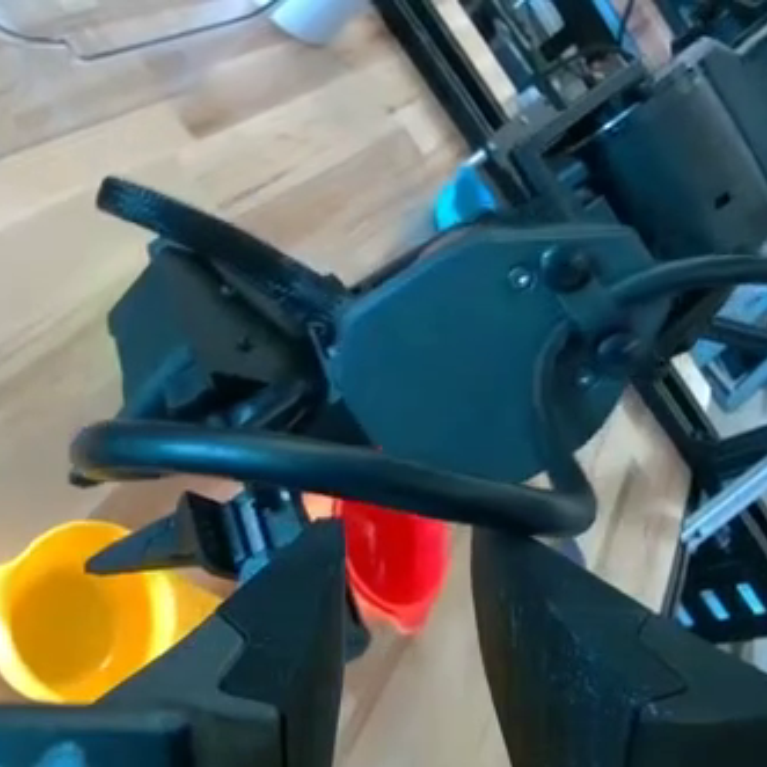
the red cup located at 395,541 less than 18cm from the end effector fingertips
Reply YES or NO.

NO

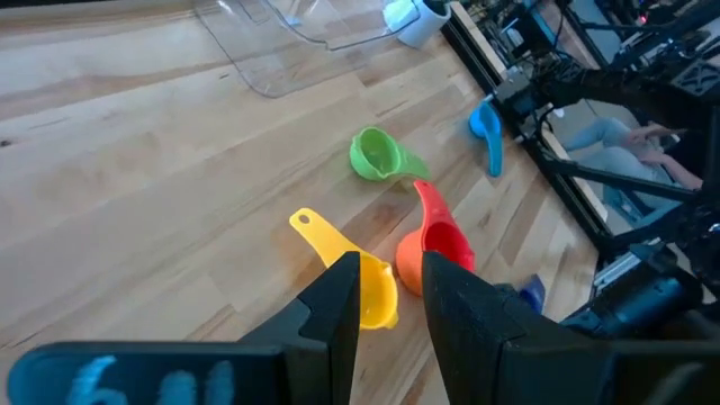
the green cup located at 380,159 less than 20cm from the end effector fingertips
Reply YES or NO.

NO

